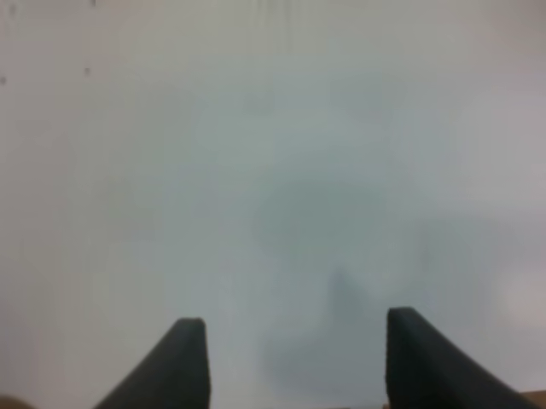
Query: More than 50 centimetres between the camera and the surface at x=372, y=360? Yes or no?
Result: no
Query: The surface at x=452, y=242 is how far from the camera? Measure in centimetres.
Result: Approximately 35.1 centimetres.
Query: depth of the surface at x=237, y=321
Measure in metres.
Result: I'd say 0.341 metres.
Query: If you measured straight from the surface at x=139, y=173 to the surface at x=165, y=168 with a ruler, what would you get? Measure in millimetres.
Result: Around 18 millimetres.
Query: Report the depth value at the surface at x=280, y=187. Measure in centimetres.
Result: Depth: 35.5 centimetres.
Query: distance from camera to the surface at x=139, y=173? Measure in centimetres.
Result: Depth: 35.5 centimetres.
